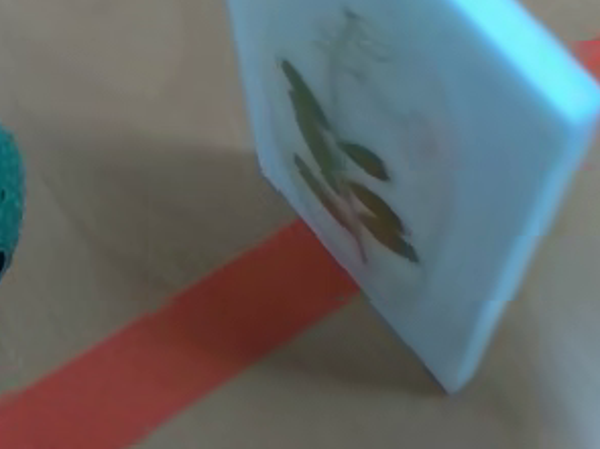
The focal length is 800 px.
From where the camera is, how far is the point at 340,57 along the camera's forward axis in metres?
0.102

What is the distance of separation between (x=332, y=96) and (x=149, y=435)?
3.13 inches

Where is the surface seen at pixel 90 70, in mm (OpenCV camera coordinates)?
(-47, -36, 188)

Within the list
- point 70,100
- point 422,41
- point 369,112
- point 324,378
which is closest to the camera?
point 422,41

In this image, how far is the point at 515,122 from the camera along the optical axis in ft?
0.251

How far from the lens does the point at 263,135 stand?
15.8 centimetres

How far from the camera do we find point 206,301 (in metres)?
0.166

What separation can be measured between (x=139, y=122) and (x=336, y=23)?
0.095 metres

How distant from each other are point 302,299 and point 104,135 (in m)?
0.058

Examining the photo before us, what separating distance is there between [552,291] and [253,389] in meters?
0.063

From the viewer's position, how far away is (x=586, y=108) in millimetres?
69

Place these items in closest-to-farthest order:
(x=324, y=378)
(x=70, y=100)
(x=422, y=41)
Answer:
(x=422, y=41), (x=324, y=378), (x=70, y=100)

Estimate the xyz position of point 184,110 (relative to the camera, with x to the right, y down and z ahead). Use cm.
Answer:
(-2.6, -2.6, 18.3)

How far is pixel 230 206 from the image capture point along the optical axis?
17.4 cm

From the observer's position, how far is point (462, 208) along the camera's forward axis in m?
0.099

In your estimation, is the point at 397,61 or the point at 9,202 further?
the point at 9,202

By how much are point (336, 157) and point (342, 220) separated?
0.068ft

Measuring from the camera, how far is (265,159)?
0.167 m

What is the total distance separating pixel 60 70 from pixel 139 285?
56 millimetres

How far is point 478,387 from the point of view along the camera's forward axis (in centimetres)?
15.6

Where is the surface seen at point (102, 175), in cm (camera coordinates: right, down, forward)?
(-4.2, -1.1, 17.8)

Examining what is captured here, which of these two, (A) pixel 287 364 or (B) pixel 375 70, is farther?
(A) pixel 287 364

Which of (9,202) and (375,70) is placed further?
(9,202)
